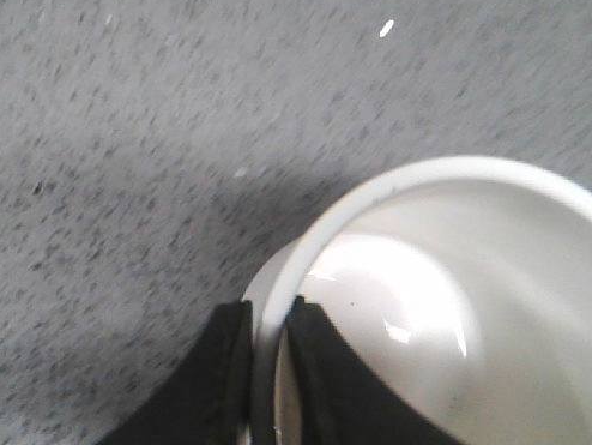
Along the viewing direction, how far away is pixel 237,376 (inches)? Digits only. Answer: 4
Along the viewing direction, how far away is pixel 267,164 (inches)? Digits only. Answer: 9
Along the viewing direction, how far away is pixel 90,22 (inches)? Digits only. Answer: 9
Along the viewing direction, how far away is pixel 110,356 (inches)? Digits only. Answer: 8
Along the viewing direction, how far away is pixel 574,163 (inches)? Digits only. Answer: 10
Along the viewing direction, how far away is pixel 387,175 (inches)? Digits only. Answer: 5
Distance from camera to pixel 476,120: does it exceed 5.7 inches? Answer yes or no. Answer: yes
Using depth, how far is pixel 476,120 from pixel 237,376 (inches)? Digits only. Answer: 7
